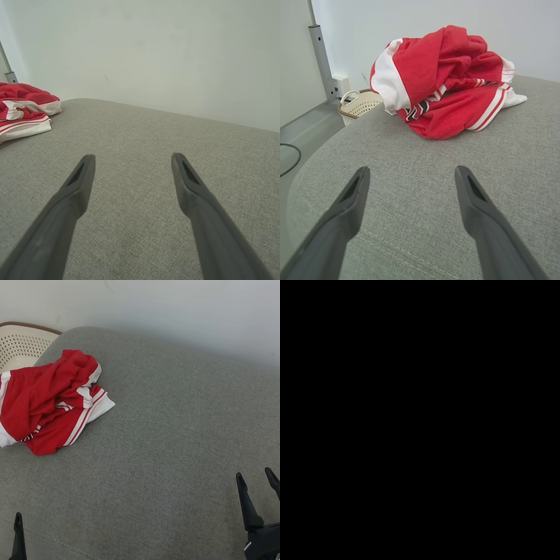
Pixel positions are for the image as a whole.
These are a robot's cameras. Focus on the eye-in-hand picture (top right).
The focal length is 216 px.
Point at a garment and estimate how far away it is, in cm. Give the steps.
Position in the image: (445, 83)
Opposite edges: (432, 32), (459, 132)
Apparent size = √((459 - 432)² + (132 - 32)²) = 104 px
Physical size ≈ 11.7 cm
Depth = focal length · physical size / apparent size = 216 · 11.7 / 104 = 24.3 cm
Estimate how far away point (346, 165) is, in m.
0.264
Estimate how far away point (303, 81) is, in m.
0.816
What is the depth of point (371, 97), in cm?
92.3
